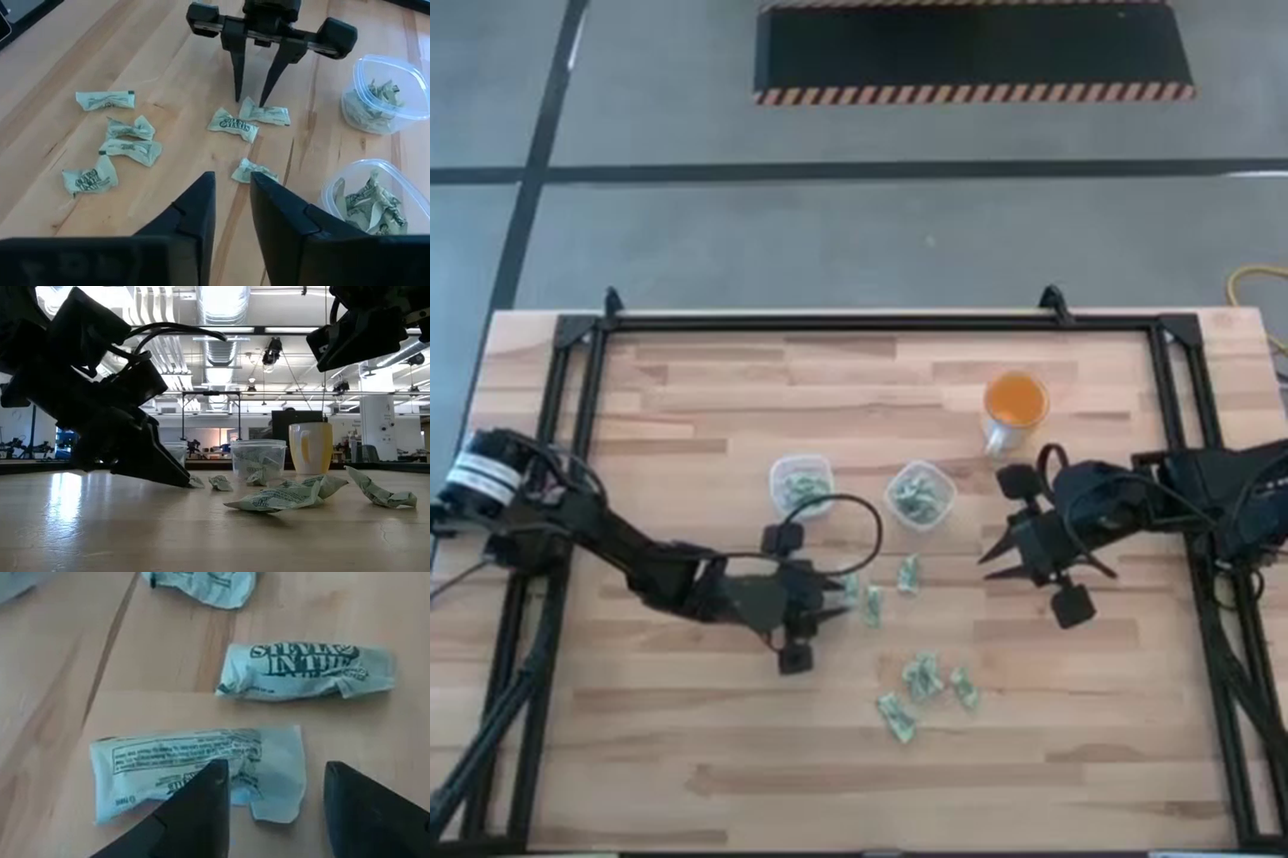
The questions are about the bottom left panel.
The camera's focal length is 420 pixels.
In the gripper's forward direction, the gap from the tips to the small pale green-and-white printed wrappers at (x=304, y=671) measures 22 mm.
